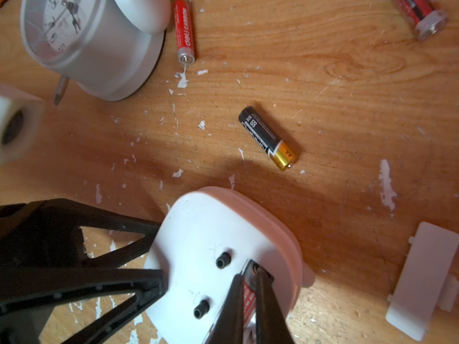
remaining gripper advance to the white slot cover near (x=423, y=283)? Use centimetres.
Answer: 0.9 cm
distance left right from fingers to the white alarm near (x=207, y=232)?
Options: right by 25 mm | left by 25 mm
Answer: left by 25 mm
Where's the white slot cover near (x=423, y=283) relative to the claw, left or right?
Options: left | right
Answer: right
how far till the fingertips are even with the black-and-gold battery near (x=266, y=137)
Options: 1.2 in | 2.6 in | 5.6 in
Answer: 2.6 in
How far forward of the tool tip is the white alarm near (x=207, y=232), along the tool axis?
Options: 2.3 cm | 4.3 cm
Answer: 2.3 cm
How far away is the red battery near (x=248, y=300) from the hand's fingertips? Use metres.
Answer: 0.008 m
